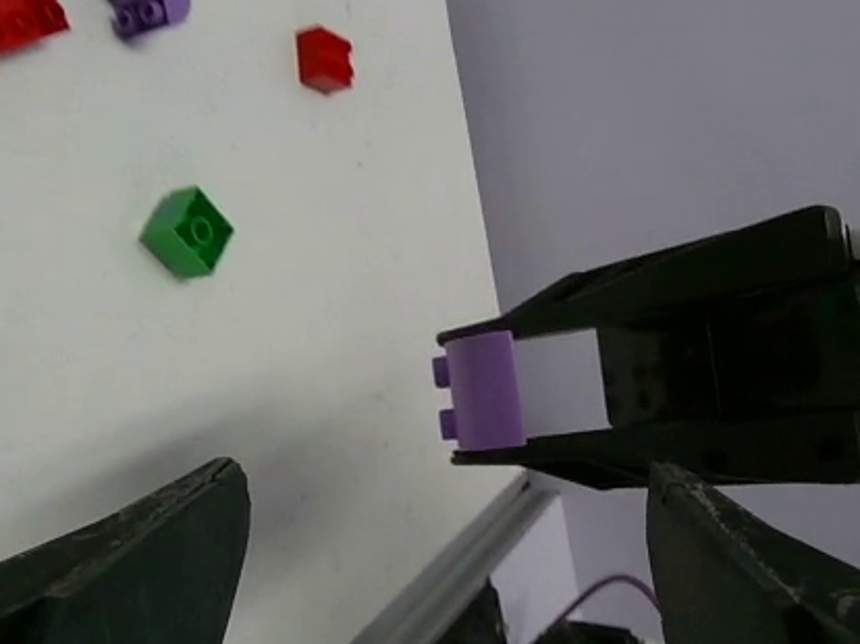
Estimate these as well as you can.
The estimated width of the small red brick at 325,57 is 3 cm.
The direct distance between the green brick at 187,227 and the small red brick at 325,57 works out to 18 cm.
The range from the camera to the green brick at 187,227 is 40 cm.
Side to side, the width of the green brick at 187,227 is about 4 cm.
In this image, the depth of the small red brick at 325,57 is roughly 51 cm.
